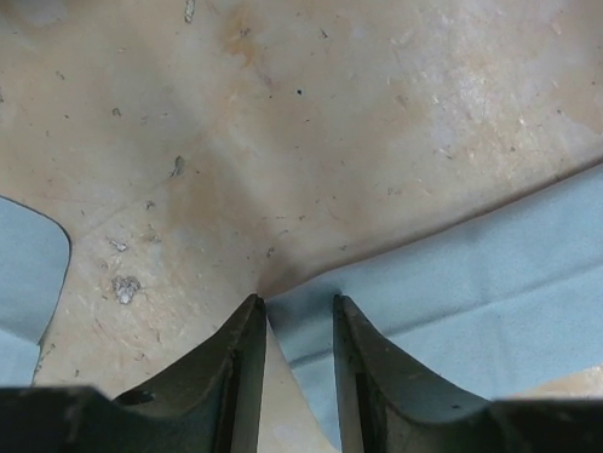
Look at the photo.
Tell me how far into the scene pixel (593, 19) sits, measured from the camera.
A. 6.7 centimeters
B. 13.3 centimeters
B. 13.3 centimeters

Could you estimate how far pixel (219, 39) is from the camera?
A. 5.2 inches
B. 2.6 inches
A. 5.2 inches

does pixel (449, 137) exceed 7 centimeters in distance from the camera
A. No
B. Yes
B. Yes

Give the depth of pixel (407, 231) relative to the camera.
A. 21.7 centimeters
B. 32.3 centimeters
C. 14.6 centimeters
C. 14.6 centimeters

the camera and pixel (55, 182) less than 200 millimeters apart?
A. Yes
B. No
A. Yes

